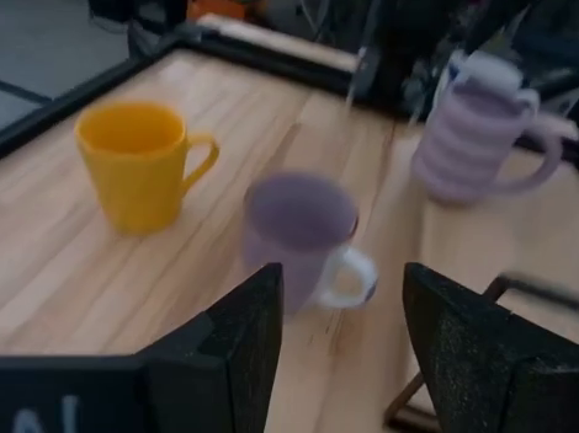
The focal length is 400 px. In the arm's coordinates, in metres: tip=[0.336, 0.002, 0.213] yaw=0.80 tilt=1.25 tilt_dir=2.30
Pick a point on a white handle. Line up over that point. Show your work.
White handle: at (367, 277)
Spot straight below the gripper: below the picture
Gap right in the picture ≈ 0.055 m
Gap up in the picture ≈ 0.124 m
Picture right, in the arm's axes = (cos(yaw), sin(yaw)) = (cos(0.80), sin(0.80)) = (0.697, 0.717)
Picture up, in the arm's axes = (-sin(yaw), cos(yaw)) = (-0.717, 0.697)
Move = gap right × picture right + gap up × picture up = 0.055 × (0.697, 0.717) + 0.124 × (-0.717, 0.697) = (-0.051, 0.126) m
Goal = tip + move = (0.336, 0.002) + (-0.051, 0.126) = (0.285, 0.128) m
Distance to move = √((-0.051)² + 0.126²) = 0.136 m
Lined up already (within 0.02 m)? 0.136 ≥ 0.02, so no
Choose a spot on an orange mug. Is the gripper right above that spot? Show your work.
Orange mug: at (141, 162)
Spot straight below the gripper: below the picture
Gap right in the picture ≈ -0.128 m
Gap up in the picture ≈ 0.199 m
Picture right, in the arm's axes = (cos(yaw), sin(yaw)) = (cos(0.80), sin(0.80)) = (0.697, 0.717)
Picture up, in the arm's axes = (-sin(yaw), cos(yaw)) = (-0.717, 0.697)
Move = gap right × picture right + gap up × picture up = -0.128 × (0.697, 0.717) + 0.199 × (-0.717, 0.697) = (-0.232, 0.047) m
Goal = tip + move = (0.336, 0.002) + (-0.232, 0.047) = (0.104, 0.049) m
Distance to move = √((-0.232)² + 0.047²) = 0.237 m
Lined up (within 0.02 m)? 0.237 ≥ 0.02, so no
